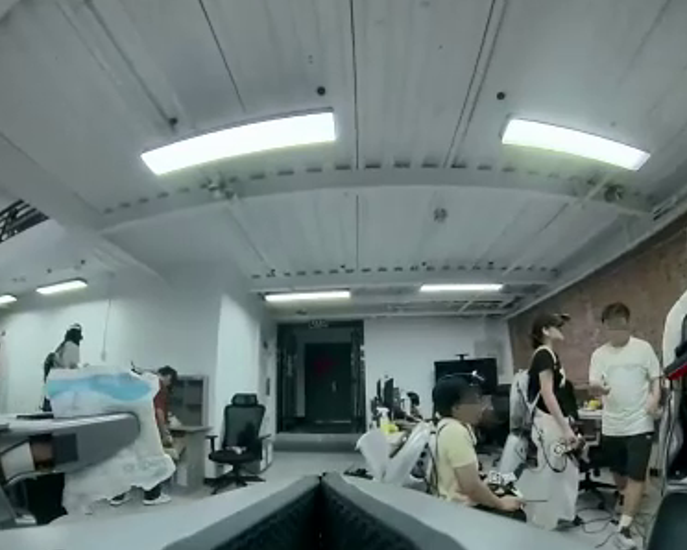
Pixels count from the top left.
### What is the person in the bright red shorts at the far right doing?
The shorts are black; that person is standing.

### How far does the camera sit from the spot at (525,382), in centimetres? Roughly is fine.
170

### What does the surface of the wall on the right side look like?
Brownish and rough, like brick

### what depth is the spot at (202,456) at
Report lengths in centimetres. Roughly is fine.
243

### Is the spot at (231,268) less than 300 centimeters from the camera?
no

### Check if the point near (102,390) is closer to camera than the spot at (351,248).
yes

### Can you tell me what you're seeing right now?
I see an indoor workspace with several people, desks, an office chair and long ceiling lights, with a dark doorway at the back.

